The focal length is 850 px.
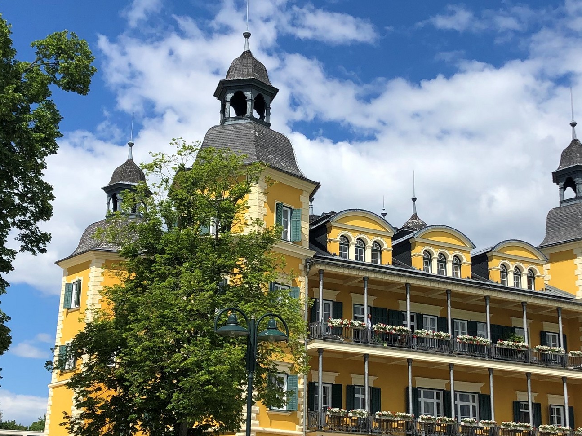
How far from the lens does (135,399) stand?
26.6m

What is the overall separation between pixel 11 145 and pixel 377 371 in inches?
810

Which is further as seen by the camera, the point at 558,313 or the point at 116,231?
the point at 558,313

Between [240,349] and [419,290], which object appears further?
[419,290]

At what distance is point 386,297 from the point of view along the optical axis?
41332mm

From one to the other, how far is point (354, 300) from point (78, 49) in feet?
61.3

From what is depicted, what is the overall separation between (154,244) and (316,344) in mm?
10692

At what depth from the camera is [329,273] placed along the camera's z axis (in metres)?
38.1

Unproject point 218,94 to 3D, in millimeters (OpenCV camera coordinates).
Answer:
(-3383, -5760, 40291)

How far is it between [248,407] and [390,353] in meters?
23.1

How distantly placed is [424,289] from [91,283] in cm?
1593

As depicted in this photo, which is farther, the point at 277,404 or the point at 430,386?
the point at 430,386

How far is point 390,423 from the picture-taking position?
3668 cm

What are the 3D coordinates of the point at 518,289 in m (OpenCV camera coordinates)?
(11.59, 3.65, 43.05)

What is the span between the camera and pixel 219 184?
29.1 m

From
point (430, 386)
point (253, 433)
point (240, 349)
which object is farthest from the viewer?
point (430, 386)

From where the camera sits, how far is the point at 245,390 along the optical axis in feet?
93.8

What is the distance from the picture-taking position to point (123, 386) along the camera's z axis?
26963mm

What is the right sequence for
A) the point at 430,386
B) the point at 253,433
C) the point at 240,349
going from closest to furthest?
the point at 240,349
the point at 253,433
the point at 430,386

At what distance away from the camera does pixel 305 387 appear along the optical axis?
3554 cm

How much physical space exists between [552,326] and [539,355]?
3.54m

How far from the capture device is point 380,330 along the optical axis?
38.3 metres

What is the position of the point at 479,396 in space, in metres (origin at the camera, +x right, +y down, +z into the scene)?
(9.38, 8.89, 41.88)
